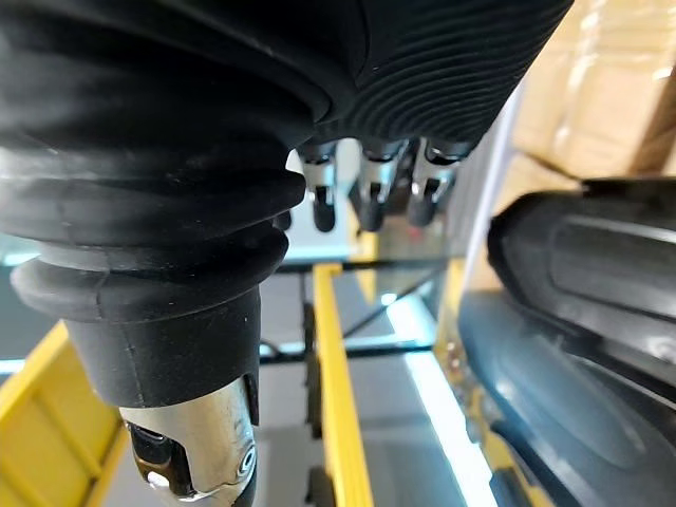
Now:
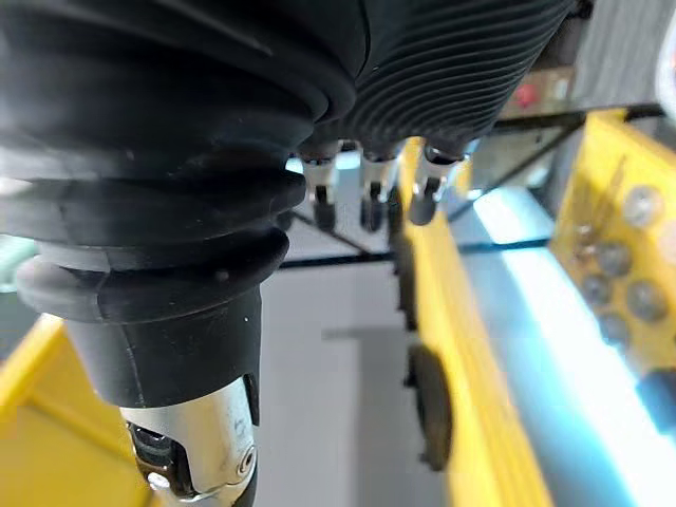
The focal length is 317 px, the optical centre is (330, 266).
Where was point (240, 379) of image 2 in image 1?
on the gripper
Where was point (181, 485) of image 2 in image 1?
on the gripper
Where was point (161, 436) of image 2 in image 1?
on the gripper
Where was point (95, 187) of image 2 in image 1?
on the gripper
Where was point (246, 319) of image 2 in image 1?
on the gripper
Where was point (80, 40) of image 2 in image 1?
on the gripper
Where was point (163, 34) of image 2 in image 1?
on the gripper
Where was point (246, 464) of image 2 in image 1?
on the gripper
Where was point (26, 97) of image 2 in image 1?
on the gripper
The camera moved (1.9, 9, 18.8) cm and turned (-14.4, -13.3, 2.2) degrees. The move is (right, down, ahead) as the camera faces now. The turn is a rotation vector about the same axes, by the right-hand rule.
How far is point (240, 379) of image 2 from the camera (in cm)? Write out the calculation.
In image 1: it moves with the camera, so can't triangulate
Estimated depth ≈ 9.7 cm
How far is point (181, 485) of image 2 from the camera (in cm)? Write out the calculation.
In image 1: it moves with the camera, so can't triangulate
Estimated depth ≈ 11.3 cm
